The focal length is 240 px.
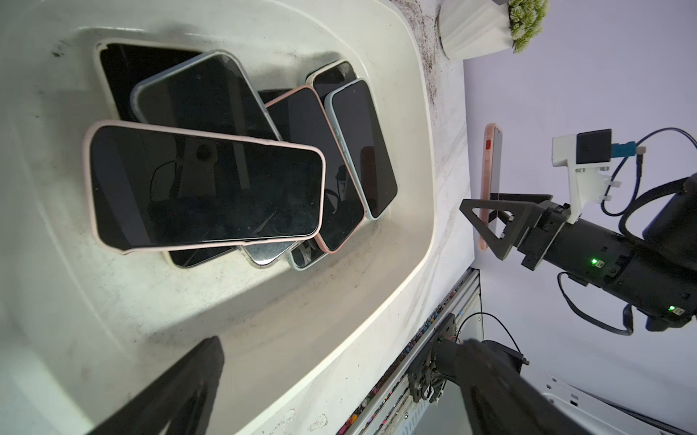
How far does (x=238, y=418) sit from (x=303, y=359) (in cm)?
5.6

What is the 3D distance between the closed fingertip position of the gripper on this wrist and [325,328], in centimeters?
14.3

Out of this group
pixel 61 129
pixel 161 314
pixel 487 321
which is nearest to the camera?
pixel 61 129

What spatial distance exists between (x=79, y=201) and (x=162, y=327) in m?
0.10

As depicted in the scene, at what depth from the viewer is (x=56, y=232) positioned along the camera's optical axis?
5.76 inches

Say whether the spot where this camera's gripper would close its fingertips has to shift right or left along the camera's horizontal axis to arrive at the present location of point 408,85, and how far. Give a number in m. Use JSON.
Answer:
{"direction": "right", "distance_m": 0.077}

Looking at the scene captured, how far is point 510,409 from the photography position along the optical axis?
0.07 metres

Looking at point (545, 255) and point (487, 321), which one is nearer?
point (545, 255)

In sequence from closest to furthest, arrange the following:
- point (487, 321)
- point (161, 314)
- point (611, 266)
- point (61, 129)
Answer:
point (61, 129) < point (161, 314) < point (611, 266) < point (487, 321)

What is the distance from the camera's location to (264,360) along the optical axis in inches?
7.74

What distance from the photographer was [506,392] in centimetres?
7.4

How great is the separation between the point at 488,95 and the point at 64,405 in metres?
0.77

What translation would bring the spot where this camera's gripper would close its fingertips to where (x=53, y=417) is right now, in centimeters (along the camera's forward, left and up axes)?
(0.3, 11.7, -2.6)

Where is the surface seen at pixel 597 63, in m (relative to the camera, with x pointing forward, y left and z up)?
(0.478, -0.499, 0.278)

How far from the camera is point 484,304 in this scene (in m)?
0.75

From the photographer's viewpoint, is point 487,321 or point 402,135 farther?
point 487,321

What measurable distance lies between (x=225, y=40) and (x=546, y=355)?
942 millimetres

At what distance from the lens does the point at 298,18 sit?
22.1 cm

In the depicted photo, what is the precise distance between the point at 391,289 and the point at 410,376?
0.28 meters

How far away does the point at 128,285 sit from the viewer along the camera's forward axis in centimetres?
17.1

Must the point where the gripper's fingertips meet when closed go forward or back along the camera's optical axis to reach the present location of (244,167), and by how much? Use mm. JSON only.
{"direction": "forward", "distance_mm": 88}

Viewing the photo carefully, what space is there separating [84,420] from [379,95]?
34.7 cm

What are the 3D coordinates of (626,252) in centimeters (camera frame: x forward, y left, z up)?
(24.4, -28.4, -3.6)

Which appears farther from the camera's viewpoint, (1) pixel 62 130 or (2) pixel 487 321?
(2) pixel 487 321

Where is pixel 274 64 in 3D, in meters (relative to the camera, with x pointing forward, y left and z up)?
(0.240, 0.067, 0.138)

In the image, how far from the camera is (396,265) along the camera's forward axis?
0.30m

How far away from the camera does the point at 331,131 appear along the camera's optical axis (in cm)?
26.1
